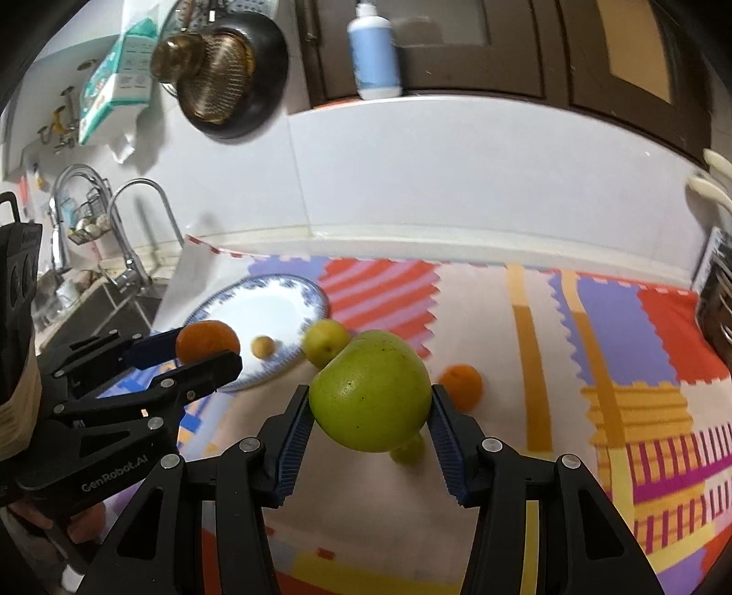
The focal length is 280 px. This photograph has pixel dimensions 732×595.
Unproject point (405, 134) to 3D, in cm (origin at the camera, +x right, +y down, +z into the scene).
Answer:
(4.5, -23.1, 30.6)

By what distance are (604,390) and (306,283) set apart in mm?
395

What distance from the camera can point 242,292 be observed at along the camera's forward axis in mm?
405

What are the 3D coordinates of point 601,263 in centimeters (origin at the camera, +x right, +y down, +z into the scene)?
(34.6, -7.7, 31.1)

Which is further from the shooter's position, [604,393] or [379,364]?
[604,393]

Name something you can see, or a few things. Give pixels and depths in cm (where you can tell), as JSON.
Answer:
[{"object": "big green apple", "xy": [371, 389], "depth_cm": 9.8}, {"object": "dark pan", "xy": [229, 73]}, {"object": "yellow-green fruit", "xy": [326, 341], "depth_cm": 25.9}, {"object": "curved faucet", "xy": [116, 221]}, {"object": "blue-and-white bottle", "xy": [373, 51]}, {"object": "patterned mat", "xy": [618, 330]}]

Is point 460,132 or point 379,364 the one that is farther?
point 460,132

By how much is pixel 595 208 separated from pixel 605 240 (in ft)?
0.180

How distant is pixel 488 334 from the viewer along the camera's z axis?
29.3 centimetres

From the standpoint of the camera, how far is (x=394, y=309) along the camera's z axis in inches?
13.51

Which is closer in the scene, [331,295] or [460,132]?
[460,132]

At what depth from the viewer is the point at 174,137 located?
364mm

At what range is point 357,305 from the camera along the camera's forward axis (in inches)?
14.12

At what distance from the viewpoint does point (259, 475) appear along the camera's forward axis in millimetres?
68

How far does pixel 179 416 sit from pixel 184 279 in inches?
16.91

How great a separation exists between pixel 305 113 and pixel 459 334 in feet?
1.170

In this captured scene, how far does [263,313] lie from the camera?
364 millimetres

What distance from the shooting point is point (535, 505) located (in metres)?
0.149
